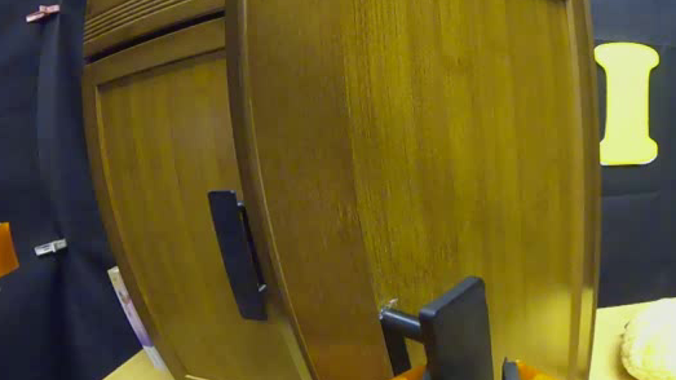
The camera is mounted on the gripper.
As for the point at 145,348 and the point at 414,7, the farther away is the point at 145,348.
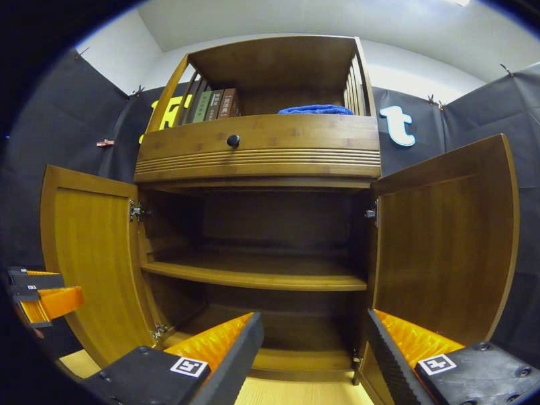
As for the point at 384,153 and the point at 402,281, the farther away is the point at 384,153.
